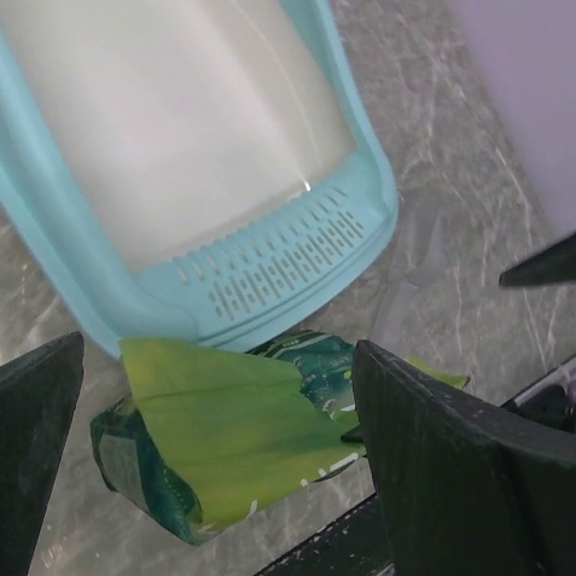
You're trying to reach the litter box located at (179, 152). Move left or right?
left
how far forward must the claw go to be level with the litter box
around 0.331 m
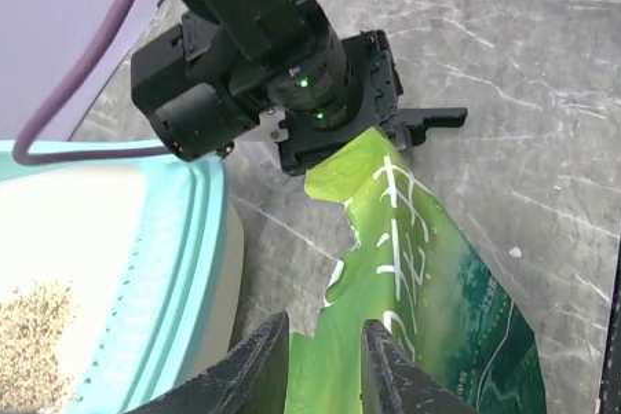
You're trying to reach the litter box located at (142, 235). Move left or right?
left
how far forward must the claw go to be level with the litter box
around 0.216 m
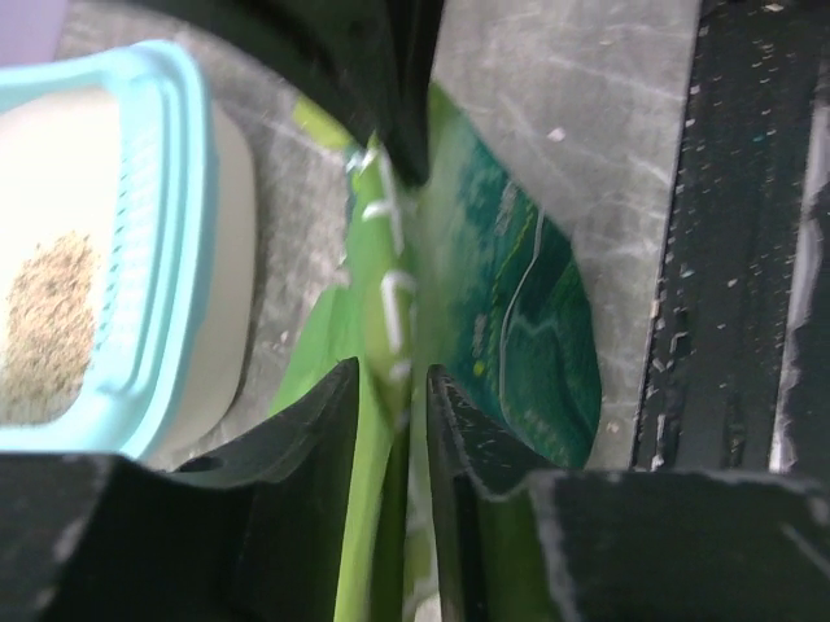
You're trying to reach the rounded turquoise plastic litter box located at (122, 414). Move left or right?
left
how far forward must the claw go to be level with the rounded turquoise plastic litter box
around 0.063 m
